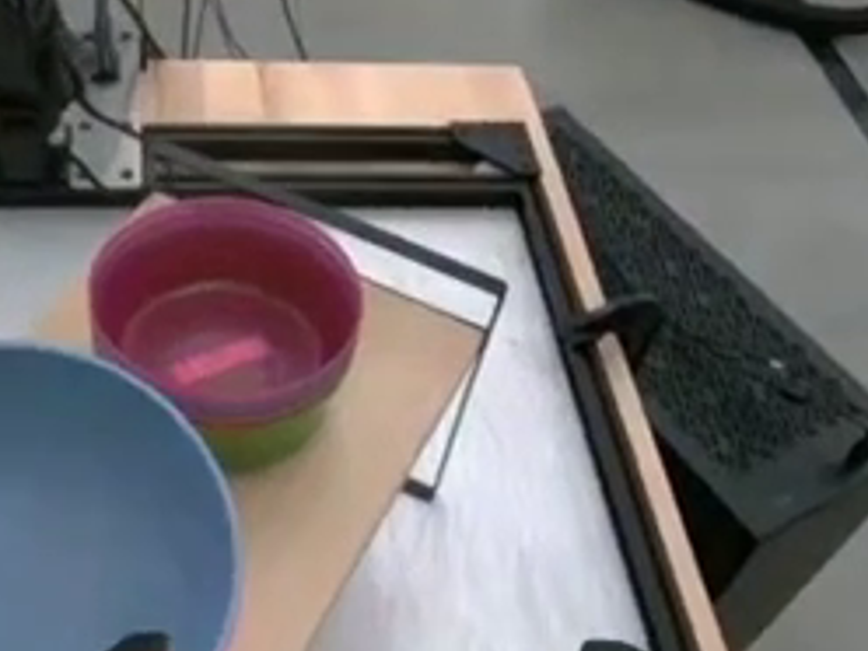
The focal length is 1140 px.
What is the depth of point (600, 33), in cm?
288.8
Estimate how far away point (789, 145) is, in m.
2.64
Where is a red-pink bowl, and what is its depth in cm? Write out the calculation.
Location: (225, 281)
Edge pixels: (92, 309), (362, 309)
Size in pixels = 362 - 92 = 270 px
Actual size ≈ 12.0 cm
Distance = focal length * actual size / size in pixels = 1140 * 12.0 / 270 = 50.7 cm
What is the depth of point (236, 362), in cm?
52.3
